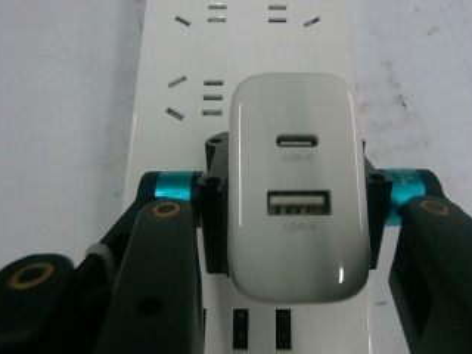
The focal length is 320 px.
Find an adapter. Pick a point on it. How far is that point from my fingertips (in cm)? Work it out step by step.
Where the fingertips would meet: at (281, 195), depth ≈ 11.2 cm
Adapter: at (289, 133), depth ≈ 7.9 cm
Forward = object depth - fingertip depth = 7.9 - 11.2 = -3.3 cm
Right of the fingertips ≈ -0.1 cm
Down from the fingertips ≈ -1.7 cm
Distance = √(forward² + right² + down²) = √((-3.3)² + (-0.1)² + (-1.7)²) = 3.7 cm
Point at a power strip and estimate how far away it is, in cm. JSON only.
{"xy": [214, 43], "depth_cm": 13.0}
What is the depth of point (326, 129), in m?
0.079
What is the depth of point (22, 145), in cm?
15.1
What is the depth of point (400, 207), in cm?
8.5
